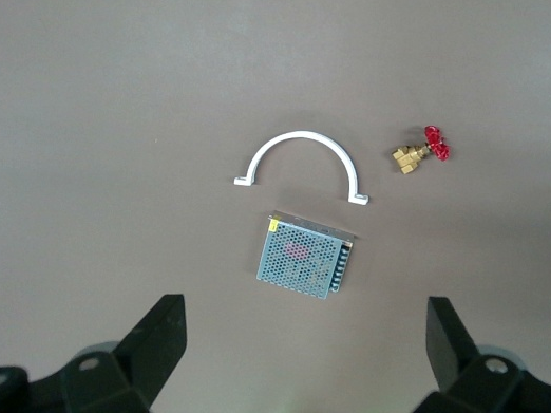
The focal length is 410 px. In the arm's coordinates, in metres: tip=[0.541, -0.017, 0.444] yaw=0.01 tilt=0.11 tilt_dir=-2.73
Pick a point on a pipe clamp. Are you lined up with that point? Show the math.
Pipe clamp: pixel (301, 134)
Spot straight below the gripper: (354, 166)
Error right in the picture ≈ -0.076 m
Error up in the picture ≈ 0.050 m
Picture right, in the arm's axes = (cos(yaw), sin(yaw)) = (cos(0.01), sin(0.01)) = (1.000, 0.010)
Picture up, in the arm's axes = (-sin(yaw), cos(yaw)) = (-0.010, 1.000)
Move = error right × picture right + error up × picture up = -0.076 × (1.000, 0.010) + 0.050 × (-0.010, 1.000) = (-0.076, 0.049) m
Goal = tip + move = (0.541, -0.017) + (-0.076, 0.049) = (0.465, 0.032) m
Length of the move = √((-0.076)² + 0.049²) = 0.090 m
Lined up (within 0.02 m)? 0.090 ≥ 0.02, so no
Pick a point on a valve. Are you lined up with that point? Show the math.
Valve: pixel (421, 150)
Spot straight below the gripper: (354, 166)
Error right in the picture ≈ 0.094 m
Error up in the picture ≈ 0.025 m
Picture right, in the arm's axes = (cos(yaw), sin(yaw)) = (cos(0.01), sin(0.01)) = (1.000, 0.010)
Picture up, in the arm's axes = (-sin(yaw), cos(yaw)) = (-0.010, 1.000)
Move = error right × picture right + error up × picture up = 0.094 × (1.000, 0.010) + 0.025 × (-0.010, 1.000) = (0.094, 0.026) m
Goal = tip + move = (0.541, -0.017) + (0.094, 0.026) = (0.635, 0.009) m
Length of the move = √(0.094² + 0.026²) = 0.098 m
Lined up (within 0.02 m)? 0.098 ≥ 0.02, so no
